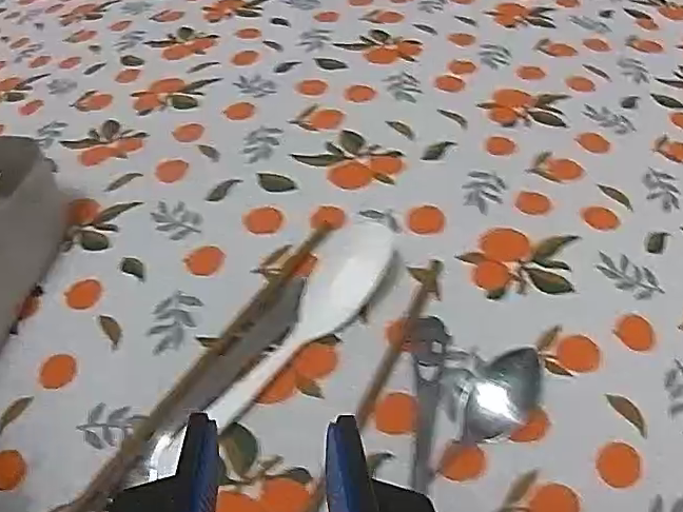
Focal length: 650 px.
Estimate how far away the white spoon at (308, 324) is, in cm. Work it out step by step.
True span ≈ 10.8 cm
Endpoints: (249, 407), (381, 224)
Span in the image = √((381 − 249)² + (407 − 224)²) = 226 px
Depth = focal length × true span ÷ span in the image = 650 × 10.8 ÷ 226 = 31.1 cm
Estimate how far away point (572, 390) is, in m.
0.26
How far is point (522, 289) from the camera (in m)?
0.30
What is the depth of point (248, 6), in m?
0.55
